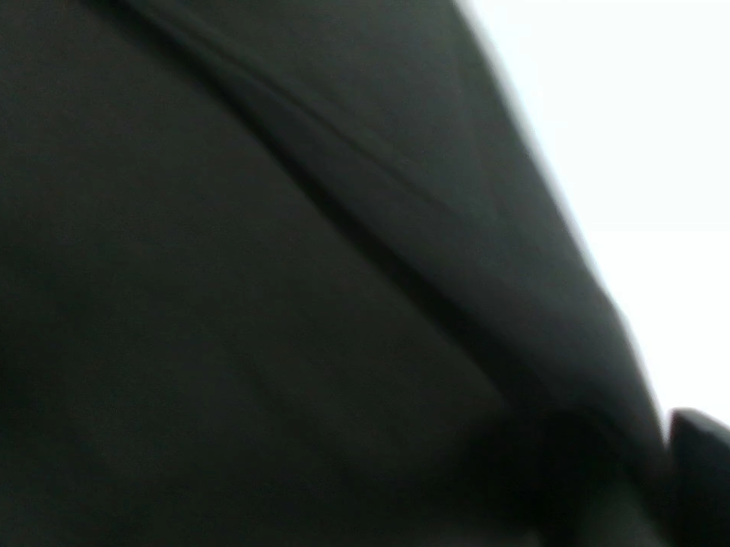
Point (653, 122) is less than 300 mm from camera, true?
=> Yep.
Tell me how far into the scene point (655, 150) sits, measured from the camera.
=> 184 mm.
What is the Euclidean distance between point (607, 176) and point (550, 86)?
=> 28 mm.
